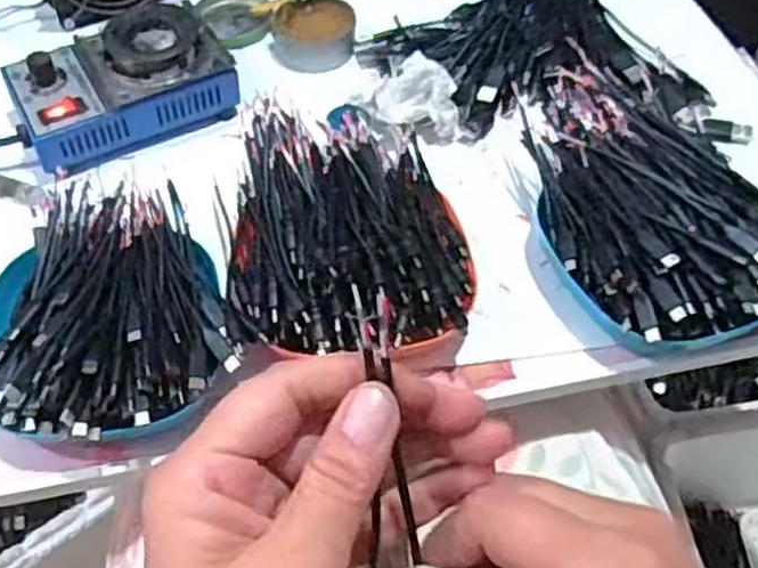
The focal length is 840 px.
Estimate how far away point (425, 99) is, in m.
0.573
